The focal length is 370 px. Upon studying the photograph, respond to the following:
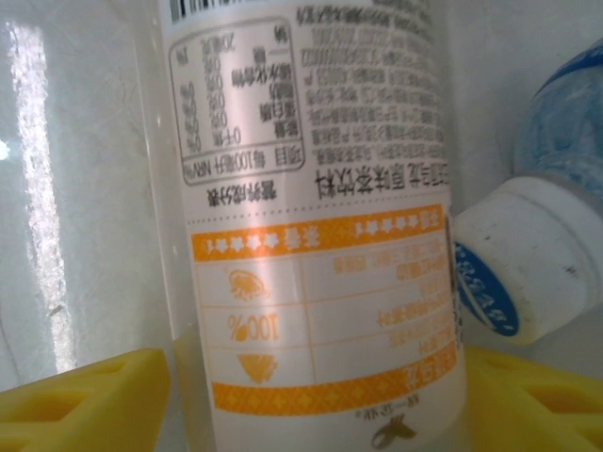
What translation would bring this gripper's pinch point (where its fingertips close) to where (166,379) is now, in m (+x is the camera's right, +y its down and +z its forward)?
(-0.034, 0.003, 0.000)

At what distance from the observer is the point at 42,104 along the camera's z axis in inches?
3.89

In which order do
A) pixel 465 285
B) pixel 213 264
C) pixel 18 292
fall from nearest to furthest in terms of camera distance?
pixel 213 264
pixel 465 285
pixel 18 292

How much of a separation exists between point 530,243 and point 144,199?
0.09 meters

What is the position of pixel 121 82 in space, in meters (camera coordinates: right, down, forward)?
(-0.048, -0.040, 0.101)

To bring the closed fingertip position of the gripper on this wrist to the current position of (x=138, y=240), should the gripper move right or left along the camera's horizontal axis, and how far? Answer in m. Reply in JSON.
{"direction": "left", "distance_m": 0.046}

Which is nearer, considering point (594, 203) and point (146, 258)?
point (594, 203)

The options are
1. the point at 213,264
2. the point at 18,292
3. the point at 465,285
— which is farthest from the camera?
the point at 18,292

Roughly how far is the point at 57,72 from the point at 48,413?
0.08 metres

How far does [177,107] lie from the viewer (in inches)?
2.14

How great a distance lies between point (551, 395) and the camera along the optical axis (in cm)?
7.0

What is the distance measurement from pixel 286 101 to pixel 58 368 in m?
0.10

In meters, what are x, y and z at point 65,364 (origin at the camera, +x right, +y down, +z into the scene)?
(-0.064, 0.038, 0.102)

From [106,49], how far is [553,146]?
115 mm

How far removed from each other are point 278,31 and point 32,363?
0.354 ft

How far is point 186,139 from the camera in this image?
5.4cm

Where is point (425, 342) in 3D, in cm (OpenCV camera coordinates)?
(1.9, 1.7, 5.5)

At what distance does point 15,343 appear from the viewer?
0.10 m

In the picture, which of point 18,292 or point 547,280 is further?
point 18,292

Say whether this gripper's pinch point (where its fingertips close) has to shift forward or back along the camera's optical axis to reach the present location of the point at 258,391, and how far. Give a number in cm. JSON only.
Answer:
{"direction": "back", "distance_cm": 3.9}

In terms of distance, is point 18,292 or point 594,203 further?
point 18,292

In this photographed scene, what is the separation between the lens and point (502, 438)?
6.7 centimetres

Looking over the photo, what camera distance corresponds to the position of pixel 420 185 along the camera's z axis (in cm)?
5.5

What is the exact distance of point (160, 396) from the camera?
9.0 centimetres

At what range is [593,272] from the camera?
0.07m

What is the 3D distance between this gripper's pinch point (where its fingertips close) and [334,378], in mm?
44

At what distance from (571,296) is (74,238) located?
11.7 cm
